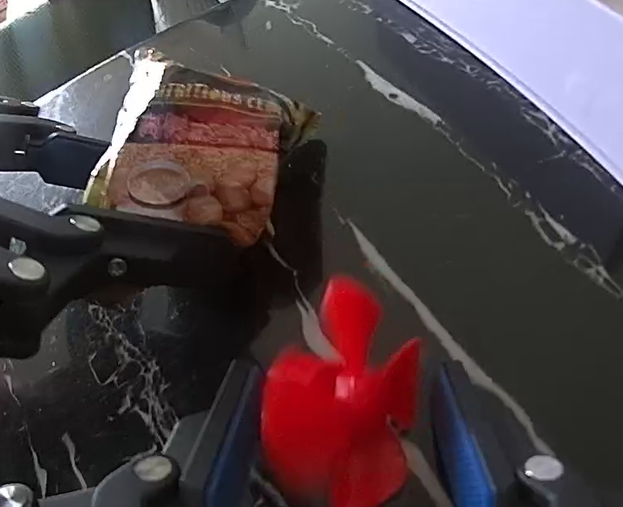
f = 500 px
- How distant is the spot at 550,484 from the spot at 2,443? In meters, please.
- 0.168 m.
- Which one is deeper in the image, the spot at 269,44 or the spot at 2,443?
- The spot at 269,44.
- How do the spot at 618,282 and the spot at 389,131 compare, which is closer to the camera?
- The spot at 618,282.
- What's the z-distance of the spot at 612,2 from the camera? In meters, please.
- 0.227 m.
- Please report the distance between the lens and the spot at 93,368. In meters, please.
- 0.153 m.
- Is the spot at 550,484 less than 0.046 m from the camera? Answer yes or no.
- No.
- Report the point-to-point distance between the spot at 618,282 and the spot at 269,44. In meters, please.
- 0.205 m.
